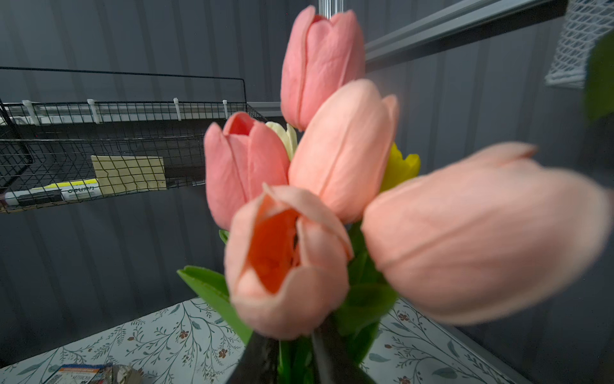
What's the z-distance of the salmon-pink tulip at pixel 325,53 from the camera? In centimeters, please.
Approximately 7.7cm.
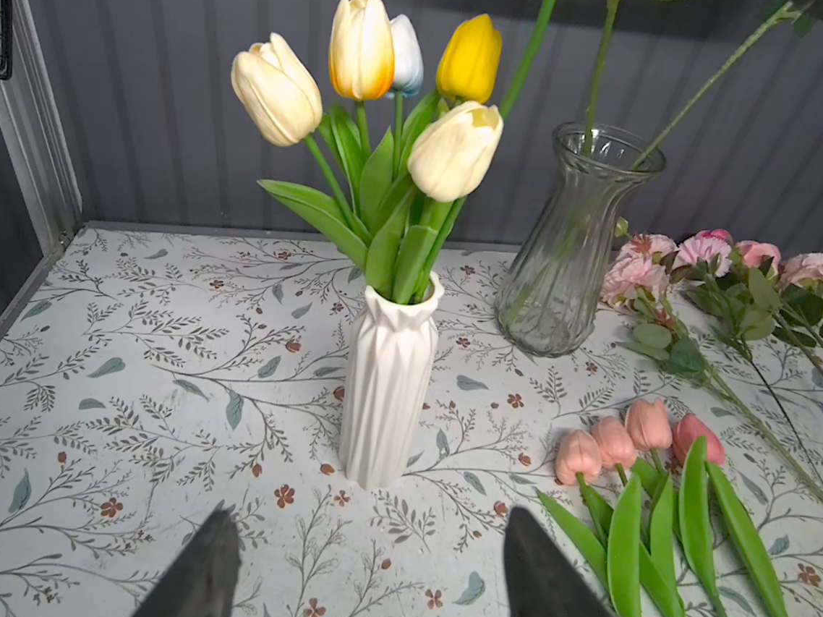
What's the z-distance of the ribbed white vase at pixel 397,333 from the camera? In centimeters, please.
Approximately 30.6cm.
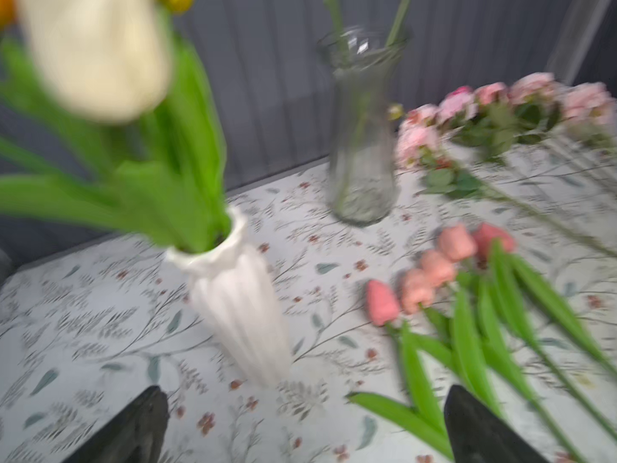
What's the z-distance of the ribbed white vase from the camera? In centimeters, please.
Approximately 18.8cm.
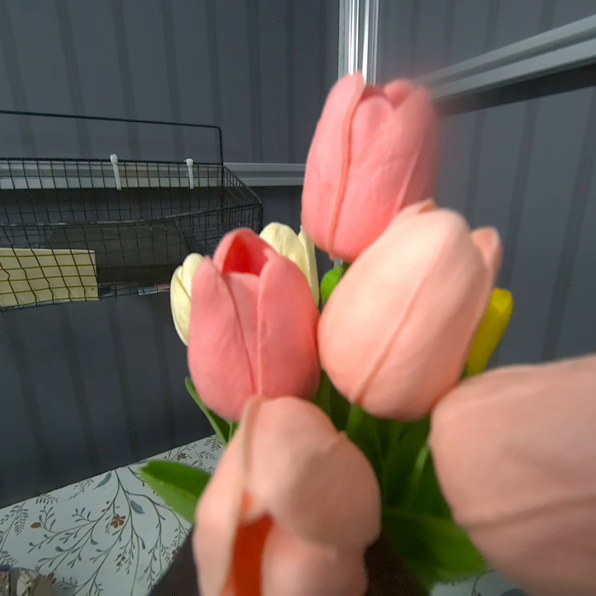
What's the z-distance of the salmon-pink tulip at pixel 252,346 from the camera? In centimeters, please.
Approximately 7.4cm.
